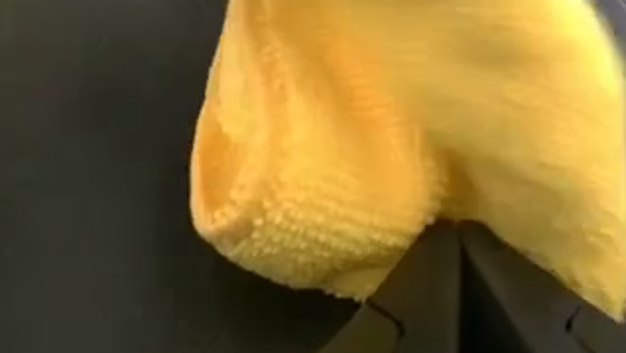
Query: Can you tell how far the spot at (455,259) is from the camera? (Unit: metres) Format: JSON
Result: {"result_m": 0.088}
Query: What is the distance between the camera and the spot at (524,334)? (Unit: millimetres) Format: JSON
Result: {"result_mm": 67}
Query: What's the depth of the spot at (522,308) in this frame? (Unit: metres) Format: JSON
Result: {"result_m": 0.072}
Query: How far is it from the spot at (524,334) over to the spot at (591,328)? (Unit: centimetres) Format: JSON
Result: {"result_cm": 0.7}
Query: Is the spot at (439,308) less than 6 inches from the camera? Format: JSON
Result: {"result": true}
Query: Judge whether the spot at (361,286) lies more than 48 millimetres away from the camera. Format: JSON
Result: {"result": true}
